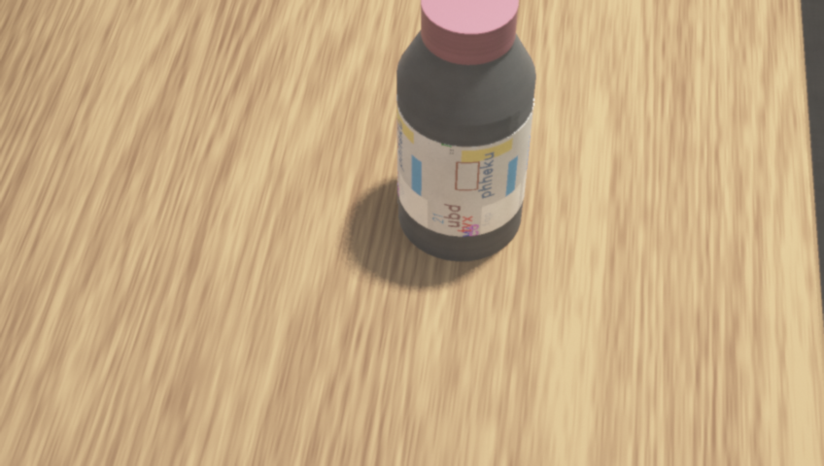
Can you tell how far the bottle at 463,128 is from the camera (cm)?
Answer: 40.8 cm
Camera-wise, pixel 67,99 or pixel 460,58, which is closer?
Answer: Pixel 460,58
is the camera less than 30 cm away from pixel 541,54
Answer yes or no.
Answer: No
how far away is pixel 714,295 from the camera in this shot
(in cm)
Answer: 45.4 cm
